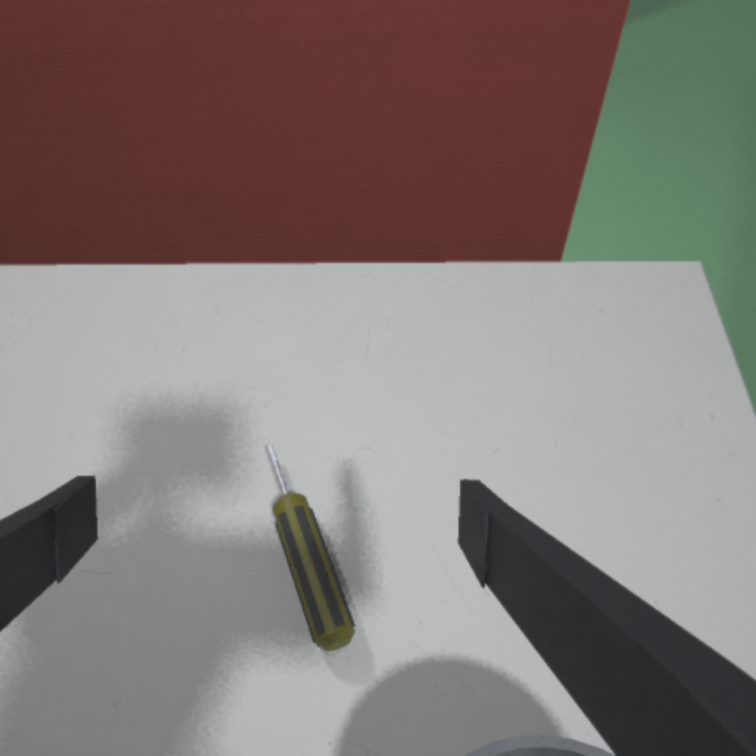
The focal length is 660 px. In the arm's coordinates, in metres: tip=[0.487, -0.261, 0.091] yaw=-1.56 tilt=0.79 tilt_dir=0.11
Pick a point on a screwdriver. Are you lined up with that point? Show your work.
Screwdriver: pixel (311, 567)
Going straight down, the gripper lands at: (326, 665)
Offset right in the picture ≈ -0.006 m
Offset up in the picture ≈ 0.036 m
Picture right, in the arm's axes = (cos(yaw), sin(yaw)) = (cos(-1.56), sin(-1.56)) = (0.011, -1.000)
Picture up, in the arm's axes = (-sin(yaw), cos(yaw)) = (1.000, 0.011)
Move = offset right × picture right + offset up × picture up = -0.006 × (0.011, -1.000) + 0.036 × (1.000, 0.011) = (0.036, 0.006) m
Target = tip + move = (0.487, -0.261) + (0.036, 0.006) = (0.523, -0.255) m
Length of the move = √(0.036² + 0.006²) = 0.036 m
Lined up (within 0.02 m)? 0.036 ≥ 0.02, so no
